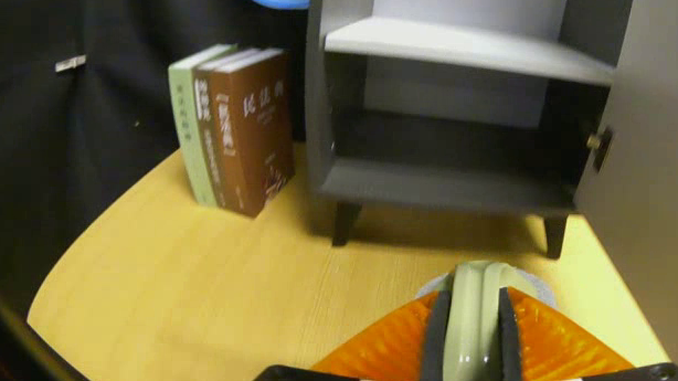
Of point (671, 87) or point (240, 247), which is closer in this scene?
point (671, 87)

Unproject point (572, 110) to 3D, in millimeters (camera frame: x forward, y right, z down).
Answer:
(403, 324, -121)

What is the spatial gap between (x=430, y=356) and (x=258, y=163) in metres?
0.494

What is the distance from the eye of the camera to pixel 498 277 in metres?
0.140

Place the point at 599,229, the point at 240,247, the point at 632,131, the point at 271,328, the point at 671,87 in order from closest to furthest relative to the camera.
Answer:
the point at 671,87 < the point at 632,131 < the point at 599,229 < the point at 271,328 < the point at 240,247

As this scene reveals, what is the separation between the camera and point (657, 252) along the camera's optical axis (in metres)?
0.213

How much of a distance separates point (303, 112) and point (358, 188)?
37.8 cm

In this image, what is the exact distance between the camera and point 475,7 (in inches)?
19.82

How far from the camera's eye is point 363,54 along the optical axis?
552mm

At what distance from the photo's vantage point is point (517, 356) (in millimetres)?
81

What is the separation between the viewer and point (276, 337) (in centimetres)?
39.0

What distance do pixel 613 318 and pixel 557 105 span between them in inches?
15.27

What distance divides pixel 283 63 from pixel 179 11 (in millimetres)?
435

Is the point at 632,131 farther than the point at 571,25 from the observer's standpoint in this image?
No

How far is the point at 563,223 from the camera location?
1.429 feet

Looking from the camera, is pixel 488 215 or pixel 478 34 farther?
pixel 488 215

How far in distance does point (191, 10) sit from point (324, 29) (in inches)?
23.02

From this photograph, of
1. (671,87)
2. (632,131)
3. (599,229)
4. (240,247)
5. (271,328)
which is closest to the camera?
(671,87)

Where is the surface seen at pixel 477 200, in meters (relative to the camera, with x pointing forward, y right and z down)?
(0.405, 0.166, 0.017)

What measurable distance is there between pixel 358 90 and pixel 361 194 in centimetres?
24.0

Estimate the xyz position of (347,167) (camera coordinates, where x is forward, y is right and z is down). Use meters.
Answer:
(0.472, 0.011, -0.035)

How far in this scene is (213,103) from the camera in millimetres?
466

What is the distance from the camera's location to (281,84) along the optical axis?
550 mm
